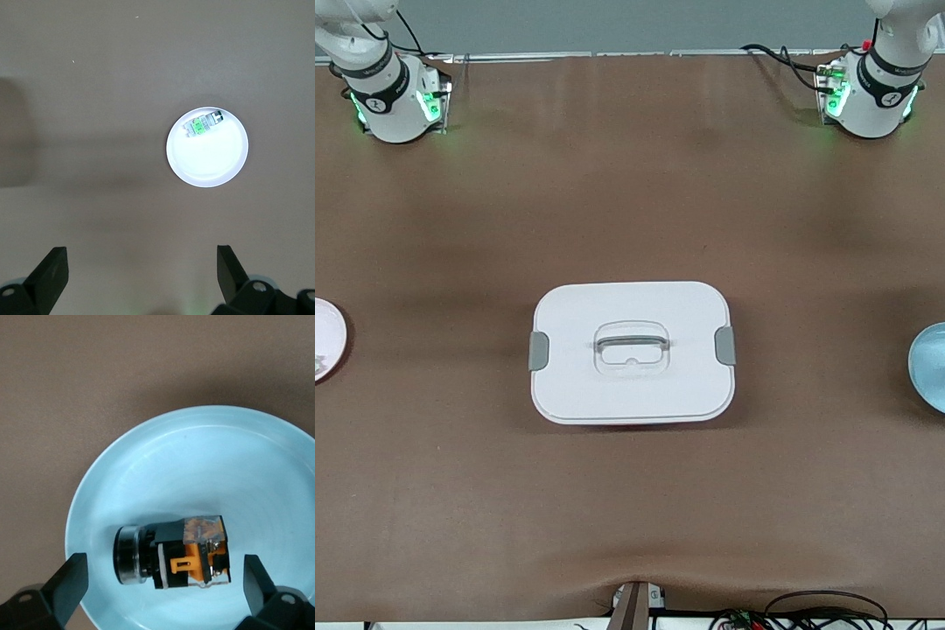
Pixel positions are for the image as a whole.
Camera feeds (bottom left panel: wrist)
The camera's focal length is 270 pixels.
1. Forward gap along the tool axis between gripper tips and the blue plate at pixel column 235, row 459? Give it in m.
Approx. 0.007 meters.
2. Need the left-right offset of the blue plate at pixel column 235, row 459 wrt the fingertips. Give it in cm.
Right by 4.4 centimeters.
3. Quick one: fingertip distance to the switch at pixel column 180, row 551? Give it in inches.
Approx. 1.0 inches.
